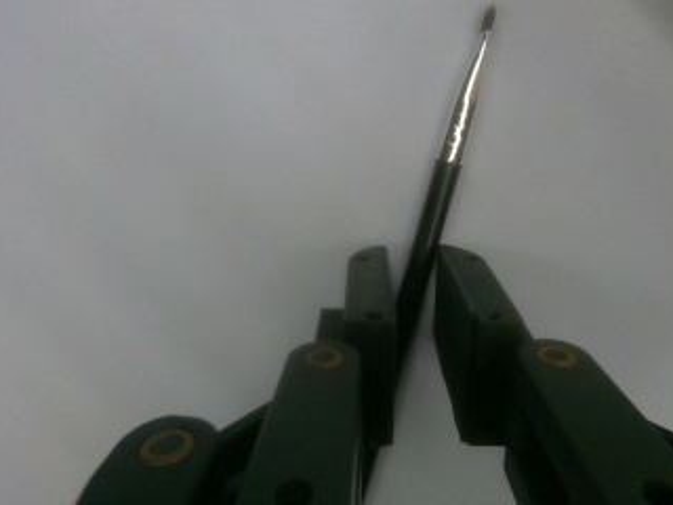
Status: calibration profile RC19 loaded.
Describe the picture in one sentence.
A thin black paintbrush with a silver ferrule lies on a plain pale surface, with its handle between two dark gripper fingers.
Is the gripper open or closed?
The gripper is slightly open, with a narrow gap between its fingers.
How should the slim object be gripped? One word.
Gently
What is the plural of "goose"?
The plural of "goose" is "geese".
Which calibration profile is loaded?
The loaded calibration profile is RC19.
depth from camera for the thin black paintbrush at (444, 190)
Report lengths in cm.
11.0 centimeters
